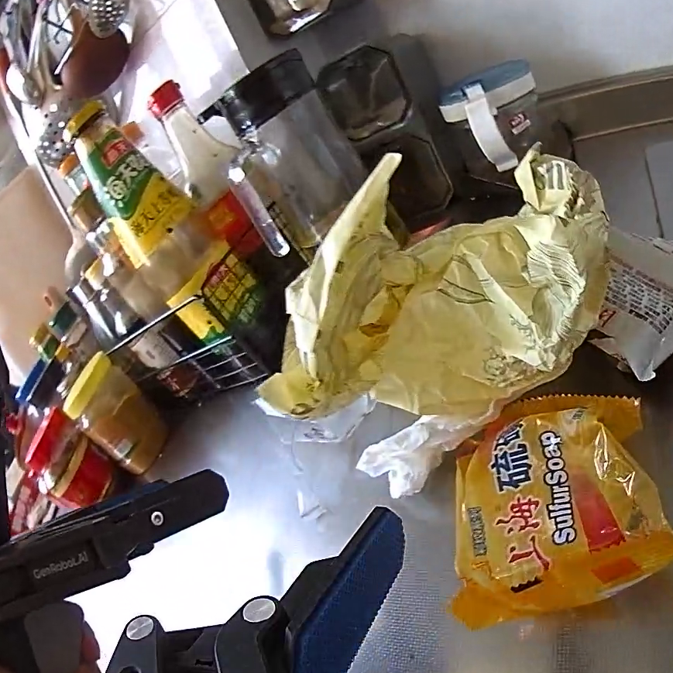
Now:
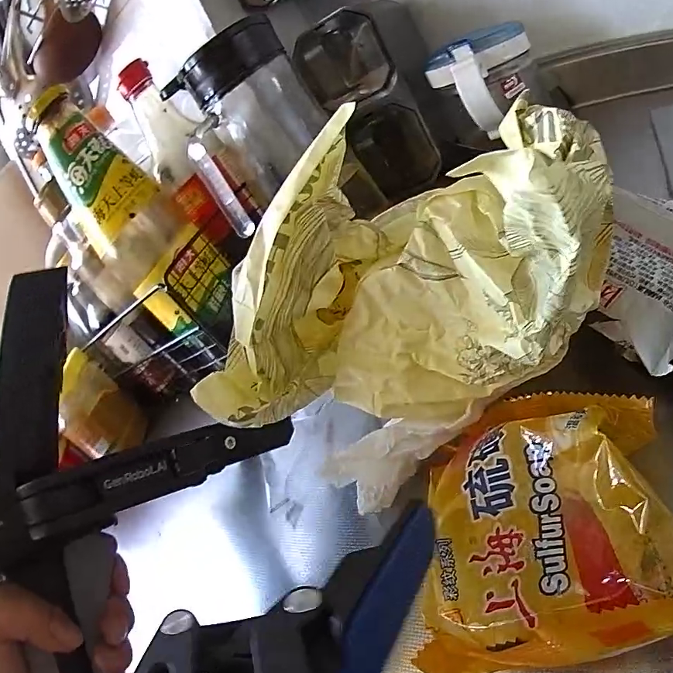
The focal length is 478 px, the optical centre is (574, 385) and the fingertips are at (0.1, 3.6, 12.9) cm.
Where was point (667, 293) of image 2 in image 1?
[652, 316]
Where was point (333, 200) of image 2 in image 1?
[382, 234]
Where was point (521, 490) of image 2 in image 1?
[537, 468]
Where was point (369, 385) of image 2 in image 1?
[408, 387]
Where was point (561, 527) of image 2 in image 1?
[569, 495]
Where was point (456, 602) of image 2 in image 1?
[485, 556]
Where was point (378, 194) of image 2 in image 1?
[395, 217]
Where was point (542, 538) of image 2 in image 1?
[554, 503]
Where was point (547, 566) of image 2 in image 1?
[558, 523]
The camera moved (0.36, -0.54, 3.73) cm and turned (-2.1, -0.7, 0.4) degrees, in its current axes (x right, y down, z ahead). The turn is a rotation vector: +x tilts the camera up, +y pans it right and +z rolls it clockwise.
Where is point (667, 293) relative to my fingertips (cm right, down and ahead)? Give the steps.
Same point in image 1: (652, 316)
Lens distortion: small
Corrected for the turn = (652, 316) rotated by (2.1, 0.7, -0.4) degrees = (658, 297)
Disparity in x = 658 - 667 = -9 px, too small to triangulate
Depth by eye: about 14.8 cm
Right of the camera = (x - centre x) * depth / focal length = (667 - 574) * 14.8 / 478 = 2.9 cm
Down from the camera = (y - centre y) * depth / focal length = (293 - 385) * 14.8 / 478 = -2.8 cm
From the fingertips = (right, down, depth) - fingertips = (2.9, -2.8, 14.8) - (0.1, 3.6, 12.9) = (2.8, -6.4, 1.9) cm
Would closing now pinch that exact spot? no
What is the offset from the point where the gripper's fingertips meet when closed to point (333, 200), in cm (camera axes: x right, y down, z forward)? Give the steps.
Same point in image 1: (382, 234)
Lens distortion: too large to triangulate
Depth by eye: about 13.0 cm
Right of the camera: about -7.7 cm
Down from the camera: about -5.9 cm
From the fingertips = (right, down, depth) - fingertips = (-7.7, -5.9, 13.0) - (0.1, 3.6, 12.9) = (-7.8, -9.5, 0.1) cm
Would closing now pinch that exact spot? no
